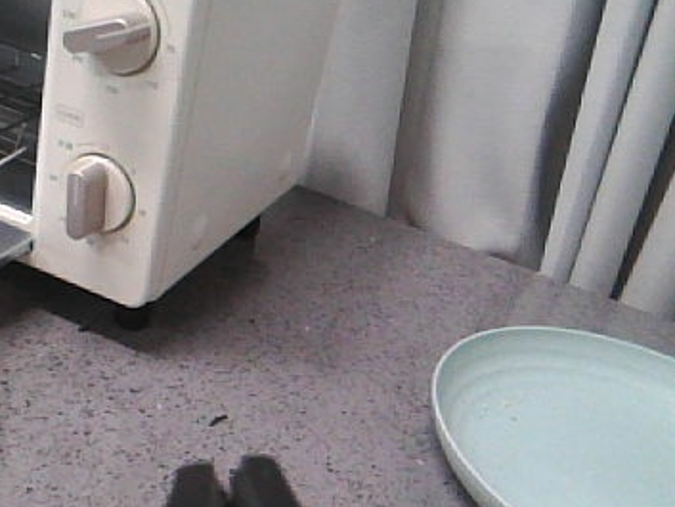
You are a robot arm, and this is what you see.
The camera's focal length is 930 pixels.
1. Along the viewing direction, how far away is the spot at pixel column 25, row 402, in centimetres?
39.0 centimetres
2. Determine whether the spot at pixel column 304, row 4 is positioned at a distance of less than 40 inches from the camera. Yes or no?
yes
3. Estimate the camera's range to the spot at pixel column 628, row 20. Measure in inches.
22.9 inches
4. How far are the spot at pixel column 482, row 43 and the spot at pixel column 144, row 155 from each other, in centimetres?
31.4 centimetres
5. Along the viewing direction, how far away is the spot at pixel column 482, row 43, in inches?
25.1 inches
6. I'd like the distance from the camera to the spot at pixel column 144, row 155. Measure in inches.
15.6 inches
